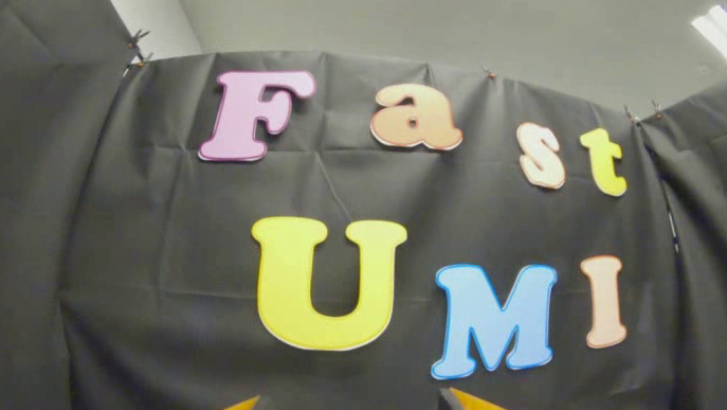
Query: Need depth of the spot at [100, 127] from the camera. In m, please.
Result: About 0.777 meters.
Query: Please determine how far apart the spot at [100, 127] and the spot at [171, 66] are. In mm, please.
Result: I'd say 345 millimeters.
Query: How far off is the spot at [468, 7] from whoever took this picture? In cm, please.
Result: Maybe 187.8 centimeters.
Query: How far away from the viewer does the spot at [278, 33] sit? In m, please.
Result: It's 2.315 meters away.
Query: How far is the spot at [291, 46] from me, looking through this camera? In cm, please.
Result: 245.4 centimeters, roughly.
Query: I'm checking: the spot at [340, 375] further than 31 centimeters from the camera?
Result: yes
